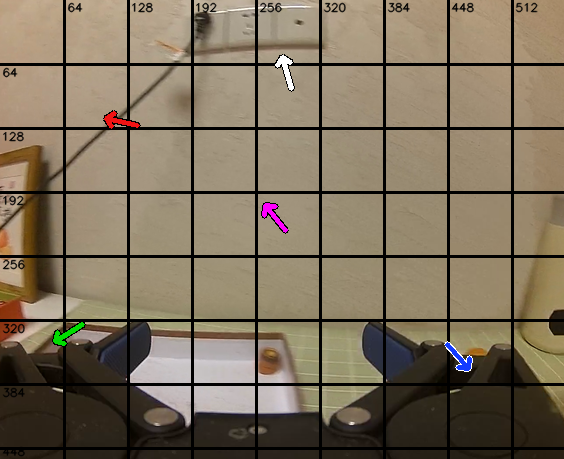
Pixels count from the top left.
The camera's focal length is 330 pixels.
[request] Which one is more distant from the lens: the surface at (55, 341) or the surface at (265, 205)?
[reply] surface at (265, 205)
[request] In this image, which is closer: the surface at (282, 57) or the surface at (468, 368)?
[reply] surface at (468, 368)
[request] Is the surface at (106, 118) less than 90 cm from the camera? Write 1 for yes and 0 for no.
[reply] 1
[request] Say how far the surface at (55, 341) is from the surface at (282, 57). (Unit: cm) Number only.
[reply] 59
